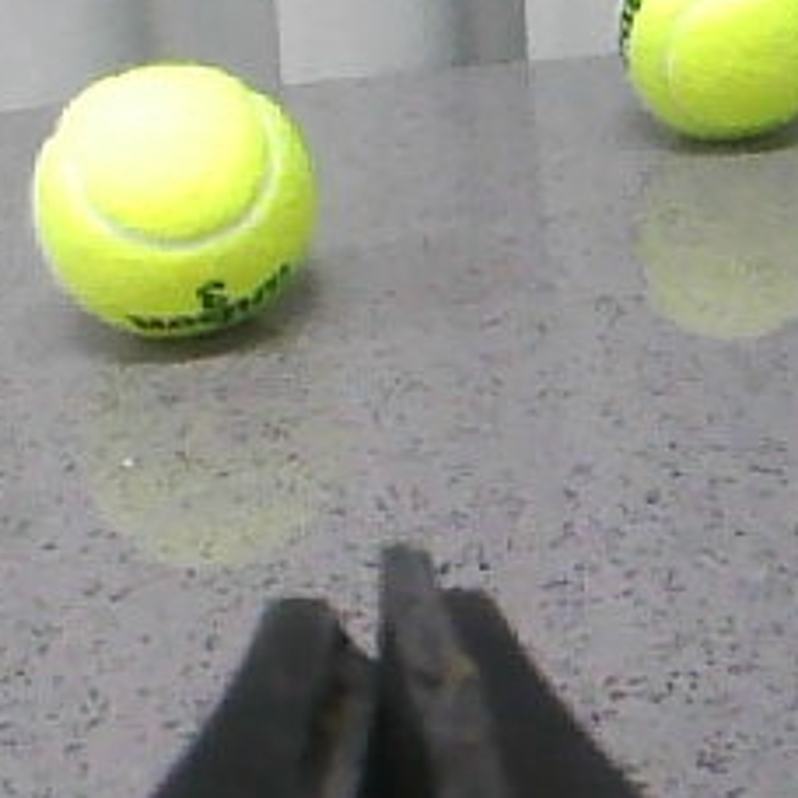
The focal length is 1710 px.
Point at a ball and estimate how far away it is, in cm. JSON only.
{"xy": [176, 201], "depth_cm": 40.0}
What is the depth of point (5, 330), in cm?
46.4
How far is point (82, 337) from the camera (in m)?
0.45
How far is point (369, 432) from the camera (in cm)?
37.8
